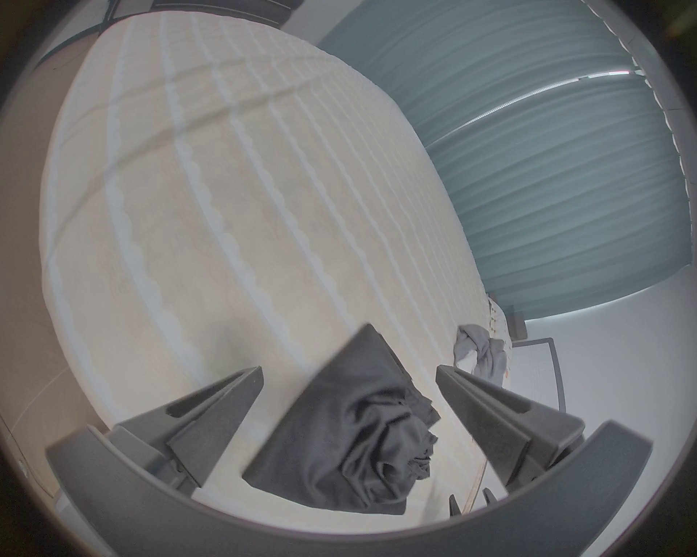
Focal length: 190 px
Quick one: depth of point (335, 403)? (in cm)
Roughly 16.8 cm
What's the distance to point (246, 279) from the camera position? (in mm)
Roughly 156 mm
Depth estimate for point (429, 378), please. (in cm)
Roughly 33.9 cm
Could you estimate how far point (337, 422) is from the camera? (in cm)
Roughly 15.8 cm
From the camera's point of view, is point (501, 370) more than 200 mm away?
Yes
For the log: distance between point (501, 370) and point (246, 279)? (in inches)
Roughly 26.8 in
